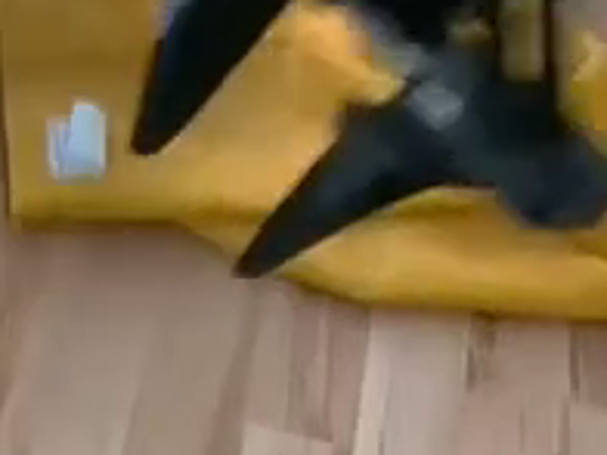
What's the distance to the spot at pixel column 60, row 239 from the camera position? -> roughly 403 millimeters
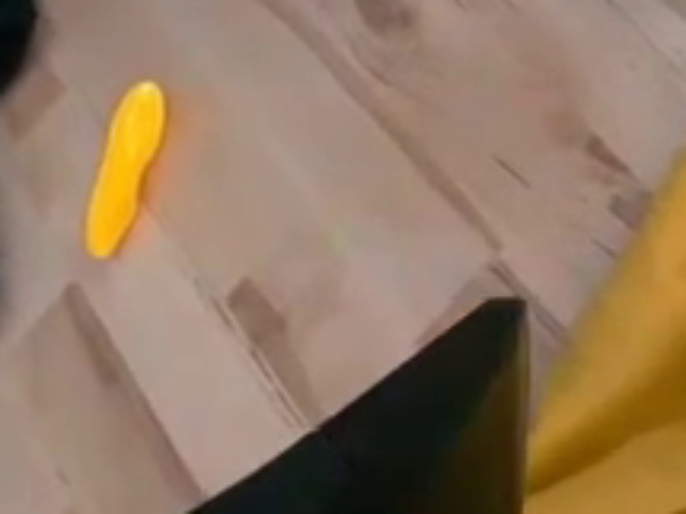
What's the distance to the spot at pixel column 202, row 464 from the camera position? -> roughly 374 millimeters
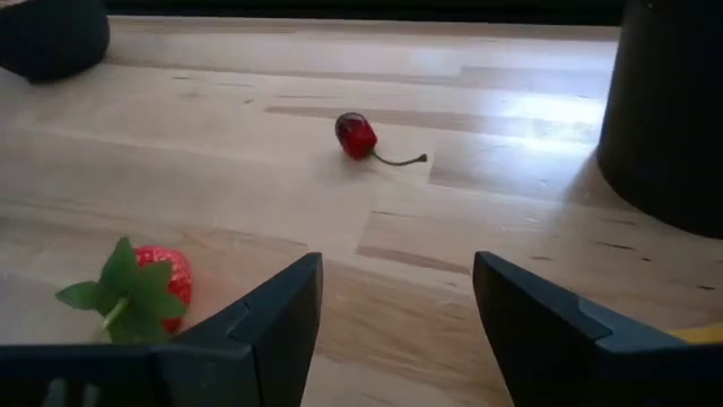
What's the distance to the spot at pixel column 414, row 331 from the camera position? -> roughly 132 millimeters
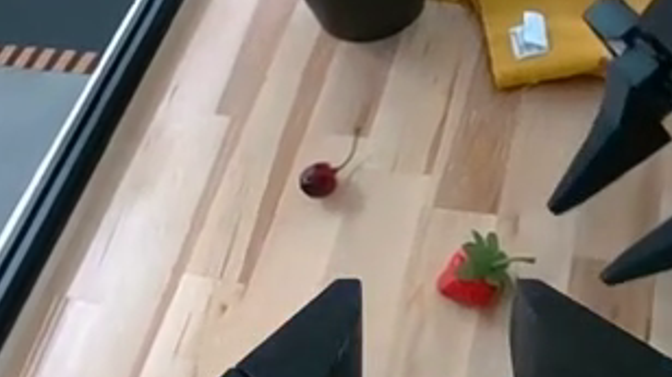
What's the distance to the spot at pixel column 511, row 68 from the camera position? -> roughly 443 millimeters
